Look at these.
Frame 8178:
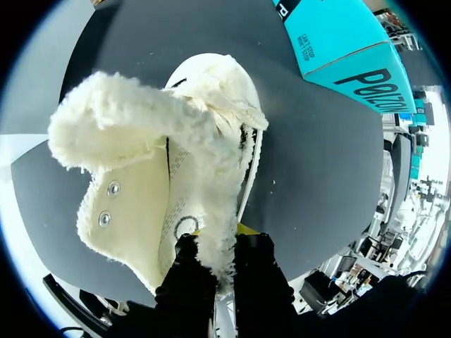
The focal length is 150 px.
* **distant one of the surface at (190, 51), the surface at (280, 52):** The surface at (280, 52)
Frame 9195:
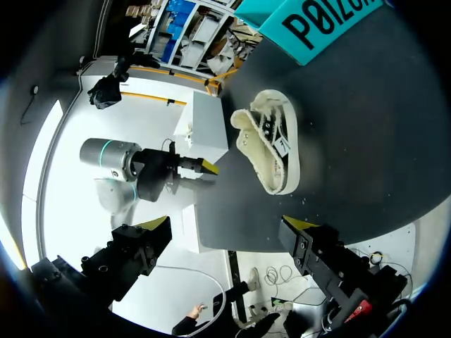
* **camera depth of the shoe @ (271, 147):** 266 mm
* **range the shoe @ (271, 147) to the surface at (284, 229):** 195 mm
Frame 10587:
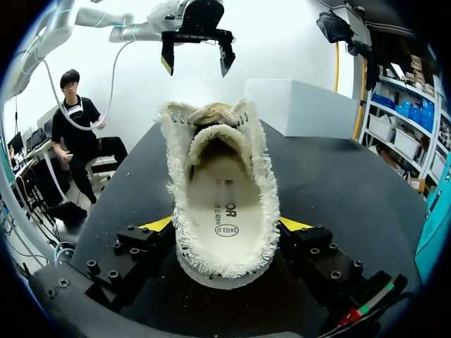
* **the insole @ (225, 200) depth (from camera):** 126 mm
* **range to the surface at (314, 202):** 153 mm
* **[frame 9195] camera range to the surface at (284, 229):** 93 mm
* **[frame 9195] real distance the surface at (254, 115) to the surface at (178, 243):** 1578 mm
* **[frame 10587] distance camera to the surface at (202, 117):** 175 mm
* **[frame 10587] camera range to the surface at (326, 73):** 1230 mm
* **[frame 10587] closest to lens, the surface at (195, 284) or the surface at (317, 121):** The surface at (195, 284)
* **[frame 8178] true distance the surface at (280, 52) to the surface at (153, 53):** 178 mm
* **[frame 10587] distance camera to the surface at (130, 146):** 1506 mm
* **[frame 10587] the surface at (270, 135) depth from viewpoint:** 345 mm
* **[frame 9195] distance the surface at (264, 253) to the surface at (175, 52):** 3024 mm
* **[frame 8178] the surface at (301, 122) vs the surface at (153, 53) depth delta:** 55 mm
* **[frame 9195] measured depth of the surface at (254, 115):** 295 mm
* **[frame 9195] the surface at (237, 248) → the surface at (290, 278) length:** 978 mm
